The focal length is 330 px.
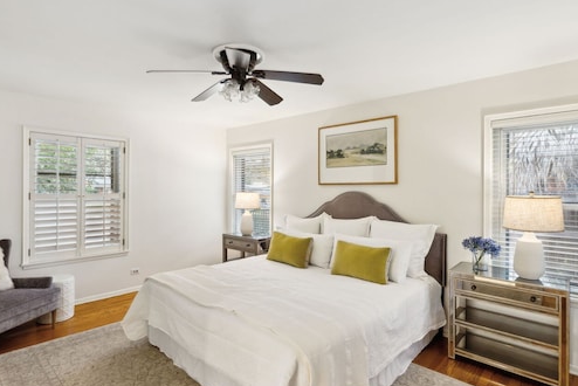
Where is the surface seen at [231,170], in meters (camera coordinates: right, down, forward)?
(-0.98, -0.38, 5.54)

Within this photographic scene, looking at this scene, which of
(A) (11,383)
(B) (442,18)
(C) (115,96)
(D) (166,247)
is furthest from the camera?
(D) (166,247)

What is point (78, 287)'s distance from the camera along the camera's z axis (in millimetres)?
4036

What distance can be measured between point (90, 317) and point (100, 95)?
250 centimetres

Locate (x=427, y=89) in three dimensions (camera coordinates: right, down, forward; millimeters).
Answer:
(1421, -1057, 3386)

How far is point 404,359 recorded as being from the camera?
2564 mm

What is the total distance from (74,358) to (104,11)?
2.71 meters

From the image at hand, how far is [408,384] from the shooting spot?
2414 mm

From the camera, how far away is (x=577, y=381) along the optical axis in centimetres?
245

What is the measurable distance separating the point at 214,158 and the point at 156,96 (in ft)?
5.86

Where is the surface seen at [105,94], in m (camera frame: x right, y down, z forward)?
(-2.04, -1.10, 3.68)

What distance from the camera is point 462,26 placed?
2.13 metres

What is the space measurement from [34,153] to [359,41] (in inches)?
146

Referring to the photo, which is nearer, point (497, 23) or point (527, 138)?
point (497, 23)

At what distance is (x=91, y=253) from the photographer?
13.5 feet

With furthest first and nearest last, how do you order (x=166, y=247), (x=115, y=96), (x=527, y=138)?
(x=166, y=247)
(x=115, y=96)
(x=527, y=138)

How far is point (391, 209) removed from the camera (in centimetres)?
363

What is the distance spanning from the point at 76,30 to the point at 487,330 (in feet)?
12.3

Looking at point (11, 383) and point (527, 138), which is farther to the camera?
point (527, 138)

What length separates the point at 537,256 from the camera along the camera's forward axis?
8.26 feet

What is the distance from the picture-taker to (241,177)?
5.49m

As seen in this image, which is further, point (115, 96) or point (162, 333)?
point (115, 96)

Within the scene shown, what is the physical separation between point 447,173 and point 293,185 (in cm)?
208
